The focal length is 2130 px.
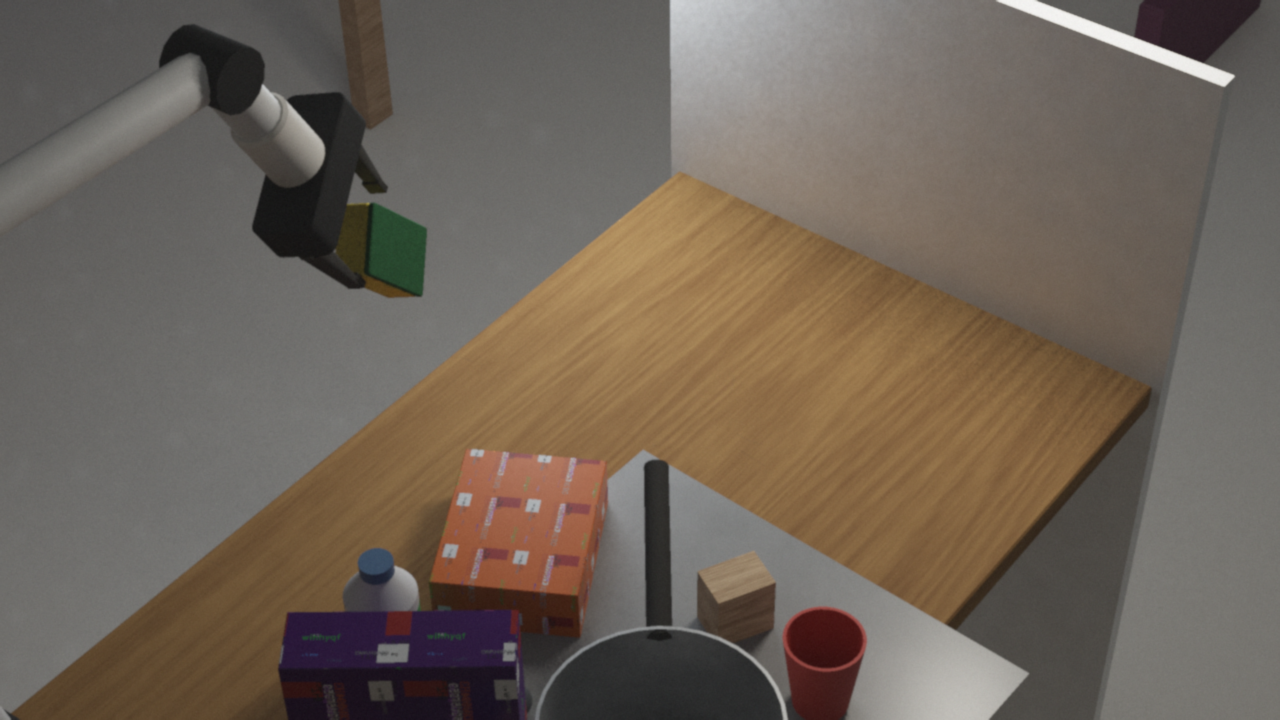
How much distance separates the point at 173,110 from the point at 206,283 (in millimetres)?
2044

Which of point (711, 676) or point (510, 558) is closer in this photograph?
point (711, 676)

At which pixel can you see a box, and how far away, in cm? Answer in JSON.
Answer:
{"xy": [522, 539], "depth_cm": 190.8}

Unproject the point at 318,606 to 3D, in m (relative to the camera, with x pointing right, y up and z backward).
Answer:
(-0.291, -0.223, -1.928)

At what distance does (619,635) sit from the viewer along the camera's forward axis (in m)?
1.749

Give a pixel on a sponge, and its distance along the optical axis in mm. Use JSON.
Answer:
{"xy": [383, 249], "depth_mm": 1852}

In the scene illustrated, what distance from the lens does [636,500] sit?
2.020 metres

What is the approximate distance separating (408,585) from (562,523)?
0.573ft

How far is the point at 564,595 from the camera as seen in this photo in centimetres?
185.9

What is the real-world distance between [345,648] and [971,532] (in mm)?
649

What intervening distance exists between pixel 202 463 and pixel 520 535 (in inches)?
58.21

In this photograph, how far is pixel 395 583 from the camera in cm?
179.7

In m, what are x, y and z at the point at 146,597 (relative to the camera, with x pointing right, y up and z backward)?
(-0.712, -0.343, -3.078)

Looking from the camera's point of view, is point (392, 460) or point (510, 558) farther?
point (392, 460)

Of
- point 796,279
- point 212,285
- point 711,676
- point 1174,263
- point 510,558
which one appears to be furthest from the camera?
point 212,285

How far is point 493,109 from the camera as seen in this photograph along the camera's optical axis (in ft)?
12.958

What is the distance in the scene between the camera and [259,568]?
6.441 feet

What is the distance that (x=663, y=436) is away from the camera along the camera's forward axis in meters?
2.083

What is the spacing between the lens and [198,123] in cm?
393.1
